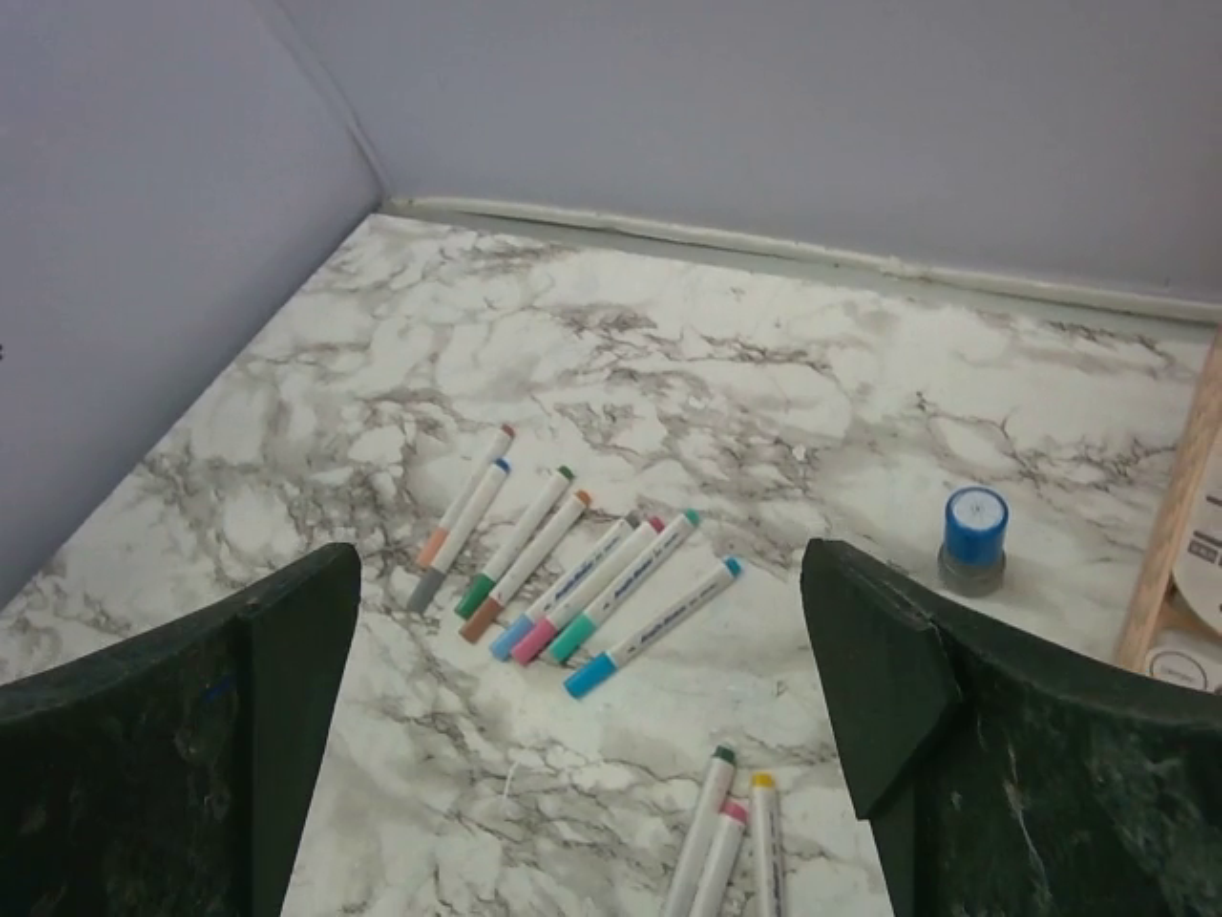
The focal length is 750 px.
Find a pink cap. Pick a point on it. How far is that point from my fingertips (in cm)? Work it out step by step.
Where the fingertips would meet: pixel (579, 554), depth ~ 14.9 cm
Pink cap: pixel (541, 635), depth ~ 45.5 cm
Forward = object depth - fingertip depth = 45.5 - 14.9 = 30.6 cm
Right of the fingertips ~ -3.7 cm
Down from the fingertips ~ 8.6 cm
Distance = sqrt(forward**2 + right**2 + down**2) = sqrt(30.6**2 + (-3.7)**2 + 8.6**2) = 32.0 cm
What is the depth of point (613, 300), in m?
0.621
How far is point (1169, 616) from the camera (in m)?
0.291
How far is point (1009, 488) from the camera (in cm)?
41.8
